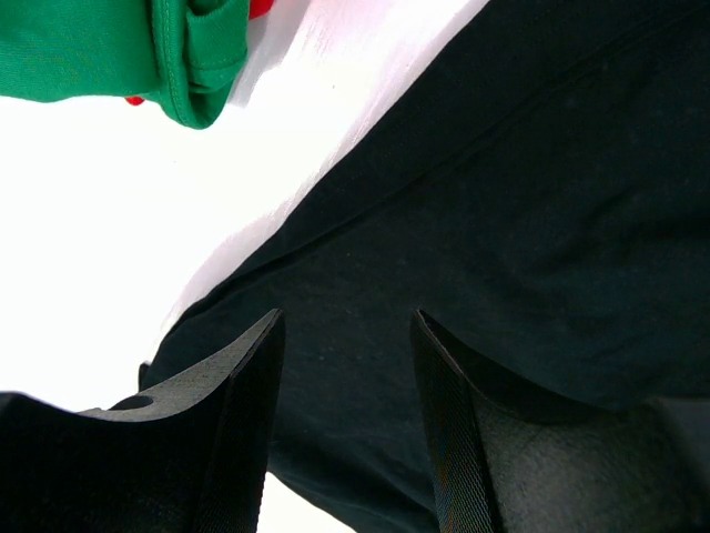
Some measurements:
> Toward the green cloth at x=171, y=52: must the black cloth at x=524, y=202 shift left or right in the frame?
left
> To get the green cloth at x=171, y=52 onto the black cloth at x=524, y=202, is the required image direction down or up?
down
